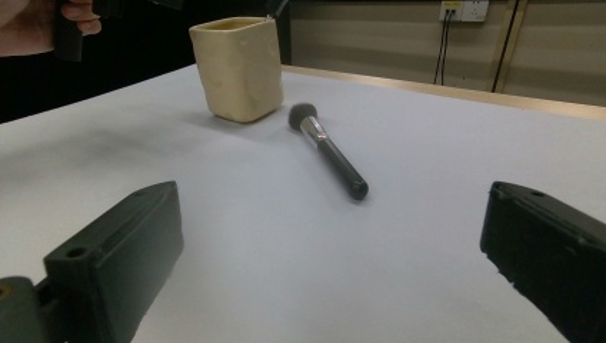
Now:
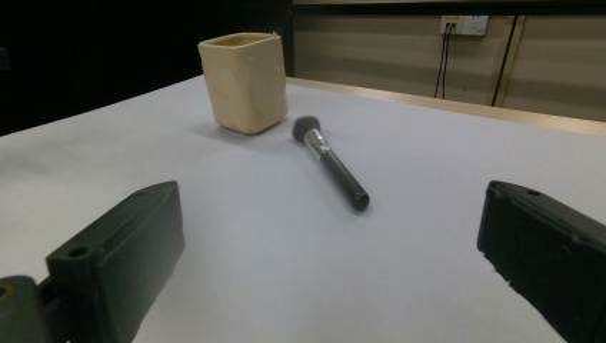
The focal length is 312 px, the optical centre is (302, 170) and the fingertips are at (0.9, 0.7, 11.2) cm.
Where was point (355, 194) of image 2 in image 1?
[353, 183]
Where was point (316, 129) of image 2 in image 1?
[313, 116]
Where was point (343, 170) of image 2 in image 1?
[341, 159]
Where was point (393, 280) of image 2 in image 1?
[393, 273]
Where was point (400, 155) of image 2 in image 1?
[400, 142]
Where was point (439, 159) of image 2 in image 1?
[440, 146]
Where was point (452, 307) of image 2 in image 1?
[455, 303]
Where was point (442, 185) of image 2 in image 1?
[443, 172]
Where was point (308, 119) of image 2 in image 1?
[304, 106]
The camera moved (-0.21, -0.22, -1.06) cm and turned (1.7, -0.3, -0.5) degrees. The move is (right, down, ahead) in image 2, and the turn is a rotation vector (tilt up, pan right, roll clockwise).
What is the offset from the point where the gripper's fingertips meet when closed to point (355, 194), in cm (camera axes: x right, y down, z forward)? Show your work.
Same point in image 1: (353, 183)
Lens distortion: small
Without the rotation = (353, 183) rotated by (-1.7, 0.3, 0.5) degrees = (355, 193)
Shift in y = 193 - 194 = -1 px, too small to triangulate
Depth by eye ≈ 25.5 cm
Right of the camera = (x - centre x) * depth / focal length = (355 - 302) * 25.5 / 312 = 4.3 cm
Down from the camera = (y - centre y) * depth / focal length = (194 - 170) * 25.5 / 312 = 2.0 cm
Offset = (right, down, depth) - fingertips = (4.3, 2.0, 25.5) - (0.9, 0.7, 11.2) = (3.4, 1.3, 14.3) cm
Is that point where the fingertips would close? no
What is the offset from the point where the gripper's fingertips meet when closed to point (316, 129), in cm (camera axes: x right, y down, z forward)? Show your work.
Same point in image 1: (313, 116)
Lens distortion: small
Without the rotation = (313, 116) rotated by (-1.7, 0.3, 0.5) degrees = (315, 126)
Shift in y = 126 - 129 = -3 px, too small to triangulate
Depth by eye ≈ 35.7 cm
Right of the camera = (x - centre x) * depth / focal length = (316 - 302) * 35.7 / 312 = 1.6 cm
Down from the camera = (y - centre y) * depth / focal length = (129 - 170) * 35.7 / 312 = -4.7 cm
Offset = (right, down, depth) - fingertips = (1.6, -4.7, 35.7) - (0.9, 0.7, 11.2) = (0.7, -5.4, 24.5) cm
Is that point where the fingertips would close? no
